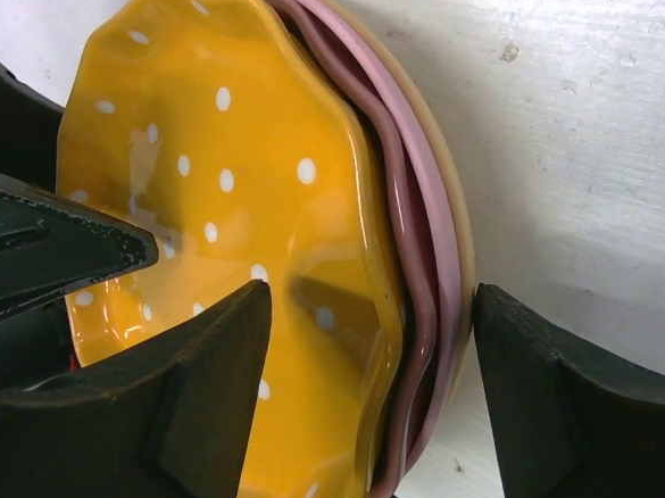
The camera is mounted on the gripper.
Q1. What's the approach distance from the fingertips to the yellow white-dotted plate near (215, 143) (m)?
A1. 0.051 metres.

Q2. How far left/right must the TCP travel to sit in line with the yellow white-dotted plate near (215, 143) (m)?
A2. 0.054 metres left.

